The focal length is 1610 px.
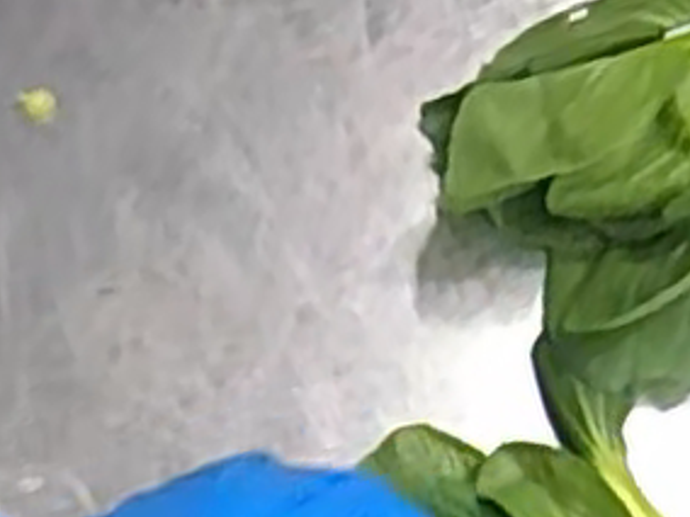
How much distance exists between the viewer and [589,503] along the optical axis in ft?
1.456

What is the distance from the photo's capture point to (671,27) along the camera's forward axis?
481 mm

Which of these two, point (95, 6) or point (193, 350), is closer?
point (193, 350)

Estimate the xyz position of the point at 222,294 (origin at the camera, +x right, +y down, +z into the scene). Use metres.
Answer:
(-0.036, 0.011, 0.492)

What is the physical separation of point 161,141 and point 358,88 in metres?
0.064

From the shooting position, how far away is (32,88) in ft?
1.720

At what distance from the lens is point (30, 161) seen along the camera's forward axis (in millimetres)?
515

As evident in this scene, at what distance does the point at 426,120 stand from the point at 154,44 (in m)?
0.093

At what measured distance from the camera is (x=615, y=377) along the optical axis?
0.458 m

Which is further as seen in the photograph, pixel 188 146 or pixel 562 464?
pixel 188 146

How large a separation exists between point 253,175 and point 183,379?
7.0 cm

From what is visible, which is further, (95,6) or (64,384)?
(95,6)

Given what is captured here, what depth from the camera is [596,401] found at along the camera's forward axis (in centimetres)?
45.9

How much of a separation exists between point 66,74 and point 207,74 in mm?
45

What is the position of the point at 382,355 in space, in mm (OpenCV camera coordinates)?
(11, 29, 480)

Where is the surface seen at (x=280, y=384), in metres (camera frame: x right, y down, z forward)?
(-0.019, 0.037, 0.478)

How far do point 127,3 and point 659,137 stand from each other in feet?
0.610

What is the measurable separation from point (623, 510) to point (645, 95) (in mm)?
118

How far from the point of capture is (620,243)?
1.570 feet

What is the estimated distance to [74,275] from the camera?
494mm

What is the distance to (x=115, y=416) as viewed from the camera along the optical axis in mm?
478
